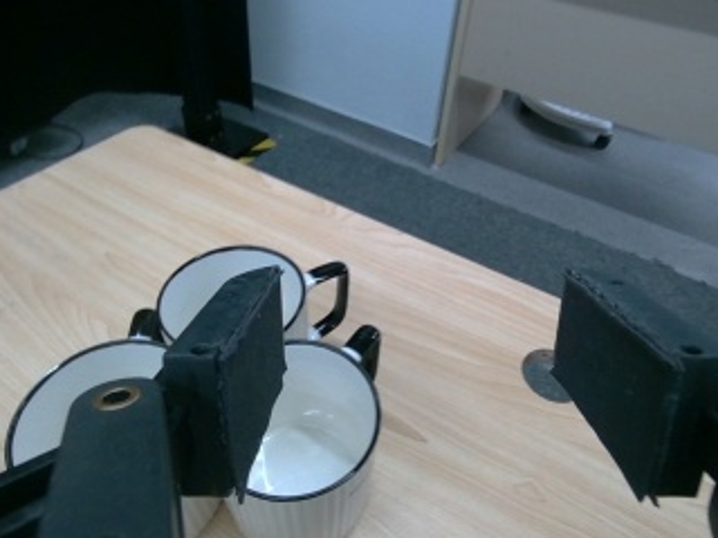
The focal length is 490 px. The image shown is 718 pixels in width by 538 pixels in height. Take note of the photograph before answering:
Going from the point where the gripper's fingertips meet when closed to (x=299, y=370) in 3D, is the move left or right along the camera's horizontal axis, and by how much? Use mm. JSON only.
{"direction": "left", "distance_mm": 47}

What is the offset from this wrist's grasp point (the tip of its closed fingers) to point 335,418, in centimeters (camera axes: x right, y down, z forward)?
(-2.7, 7.7, 16.2)

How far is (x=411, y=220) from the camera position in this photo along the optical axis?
1.426 m

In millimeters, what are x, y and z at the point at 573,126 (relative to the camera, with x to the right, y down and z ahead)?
(791, -526, 1757)

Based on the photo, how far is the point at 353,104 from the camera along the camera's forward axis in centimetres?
166.3

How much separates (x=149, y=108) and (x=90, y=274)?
4.779ft

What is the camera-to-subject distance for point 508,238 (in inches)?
54.48

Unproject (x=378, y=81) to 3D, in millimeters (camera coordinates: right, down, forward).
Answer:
(63, -603, 1563)

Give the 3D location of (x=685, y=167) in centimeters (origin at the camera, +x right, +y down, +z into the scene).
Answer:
(117.8, -36.8, 169.4)

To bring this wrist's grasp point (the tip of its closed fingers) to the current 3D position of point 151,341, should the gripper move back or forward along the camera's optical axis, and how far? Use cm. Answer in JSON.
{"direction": "forward", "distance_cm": 15.8}

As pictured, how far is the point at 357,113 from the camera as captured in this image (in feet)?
5.492

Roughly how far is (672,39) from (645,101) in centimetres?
15.5

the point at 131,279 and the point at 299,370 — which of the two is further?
the point at 131,279

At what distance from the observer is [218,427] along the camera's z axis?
6.9 centimetres

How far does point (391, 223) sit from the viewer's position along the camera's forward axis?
1.410 meters

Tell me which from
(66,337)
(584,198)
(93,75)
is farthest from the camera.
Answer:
(584,198)

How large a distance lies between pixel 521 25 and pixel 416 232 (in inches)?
23.90

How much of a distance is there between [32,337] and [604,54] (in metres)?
1.312

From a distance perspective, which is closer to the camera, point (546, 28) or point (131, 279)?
point (131, 279)

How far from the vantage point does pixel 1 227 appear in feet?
1.536

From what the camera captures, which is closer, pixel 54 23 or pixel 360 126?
pixel 54 23

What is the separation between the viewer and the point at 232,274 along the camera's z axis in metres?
0.323

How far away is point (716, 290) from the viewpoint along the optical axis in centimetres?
127.4

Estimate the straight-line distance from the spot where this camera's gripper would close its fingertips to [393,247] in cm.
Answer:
36.3

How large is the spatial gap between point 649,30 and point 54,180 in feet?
4.058

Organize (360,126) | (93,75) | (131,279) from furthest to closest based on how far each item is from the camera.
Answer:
(360,126)
(93,75)
(131,279)

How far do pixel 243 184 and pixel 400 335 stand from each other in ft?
0.832
